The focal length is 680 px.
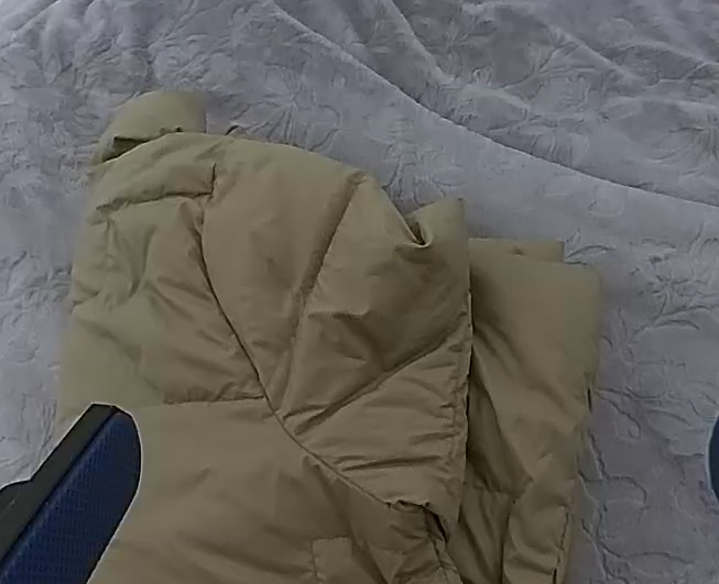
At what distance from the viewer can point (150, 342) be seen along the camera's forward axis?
1.110ft

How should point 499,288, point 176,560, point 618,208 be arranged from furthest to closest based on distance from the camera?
point 618,208
point 499,288
point 176,560

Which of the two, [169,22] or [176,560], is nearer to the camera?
[176,560]

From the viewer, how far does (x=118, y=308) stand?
1.168ft

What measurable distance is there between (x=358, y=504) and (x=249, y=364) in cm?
8.6

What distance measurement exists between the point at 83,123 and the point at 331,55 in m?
0.23

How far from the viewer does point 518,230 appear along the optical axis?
1.493 feet

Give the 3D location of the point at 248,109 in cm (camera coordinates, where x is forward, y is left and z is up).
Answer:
(52.8, 9.1, 14.5)

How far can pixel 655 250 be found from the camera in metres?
0.43

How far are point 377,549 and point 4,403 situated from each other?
12.95 inches

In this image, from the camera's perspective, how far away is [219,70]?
0.54 meters

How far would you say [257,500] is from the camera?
29.7 cm

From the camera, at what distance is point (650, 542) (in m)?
0.35

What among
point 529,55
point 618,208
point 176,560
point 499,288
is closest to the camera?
point 176,560

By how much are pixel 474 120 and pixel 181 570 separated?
1.293ft

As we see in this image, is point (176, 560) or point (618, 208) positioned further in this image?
point (618, 208)

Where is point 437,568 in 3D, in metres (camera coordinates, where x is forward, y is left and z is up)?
(0.295, -0.034, -0.129)

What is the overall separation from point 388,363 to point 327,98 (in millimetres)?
276

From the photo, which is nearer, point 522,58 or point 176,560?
point 176,560

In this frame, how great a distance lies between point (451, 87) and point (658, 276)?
0.24 meters

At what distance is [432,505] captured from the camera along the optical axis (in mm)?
288

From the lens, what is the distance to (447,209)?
33.7 centimetres

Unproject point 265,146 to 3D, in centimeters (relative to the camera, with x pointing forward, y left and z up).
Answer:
(37.1, 5.3, 8.0)
